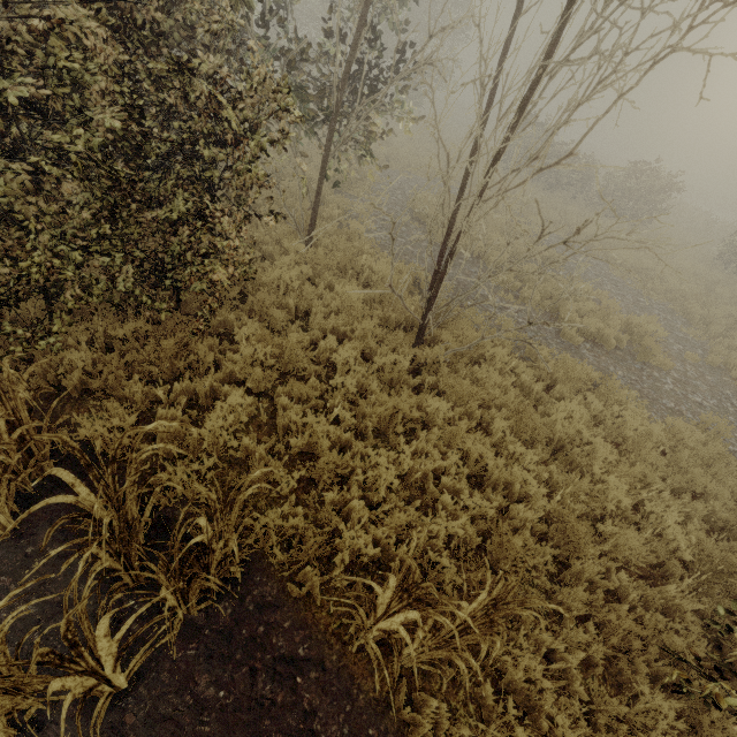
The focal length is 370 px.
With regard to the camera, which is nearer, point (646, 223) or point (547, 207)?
point (547, 207)

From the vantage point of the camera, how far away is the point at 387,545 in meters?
3.99

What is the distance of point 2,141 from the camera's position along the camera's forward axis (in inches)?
126

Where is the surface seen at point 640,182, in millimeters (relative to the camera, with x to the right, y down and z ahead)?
(15901, -10859, 21516)

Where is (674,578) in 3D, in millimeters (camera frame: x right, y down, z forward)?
(4022, 2765, 4848)

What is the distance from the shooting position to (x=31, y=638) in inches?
117

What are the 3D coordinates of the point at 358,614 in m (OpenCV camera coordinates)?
(-0.09, 2.15, 3.22)

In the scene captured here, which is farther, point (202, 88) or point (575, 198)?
point (575, 198)

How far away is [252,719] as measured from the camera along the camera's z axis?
2947 mm

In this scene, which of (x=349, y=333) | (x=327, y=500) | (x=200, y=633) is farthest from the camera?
(x=349, y=333)

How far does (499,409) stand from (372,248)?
19.5 ft

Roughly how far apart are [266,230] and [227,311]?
359cm

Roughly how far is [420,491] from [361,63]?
849 cm

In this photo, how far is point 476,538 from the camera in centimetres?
423

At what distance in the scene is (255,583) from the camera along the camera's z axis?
11.9ft

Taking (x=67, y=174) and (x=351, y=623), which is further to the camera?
(x=351, y=623)

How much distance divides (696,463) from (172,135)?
8954 mm

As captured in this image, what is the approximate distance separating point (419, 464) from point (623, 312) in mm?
10683

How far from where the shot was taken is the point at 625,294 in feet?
43.7

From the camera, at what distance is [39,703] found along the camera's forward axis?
2.69 m

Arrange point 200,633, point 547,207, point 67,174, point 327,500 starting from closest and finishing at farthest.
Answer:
1. point 67,174
2. point 200,633
3. point 327,500
4. point 547,207

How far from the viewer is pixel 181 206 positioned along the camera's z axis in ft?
13.2

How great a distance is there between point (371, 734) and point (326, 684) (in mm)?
504
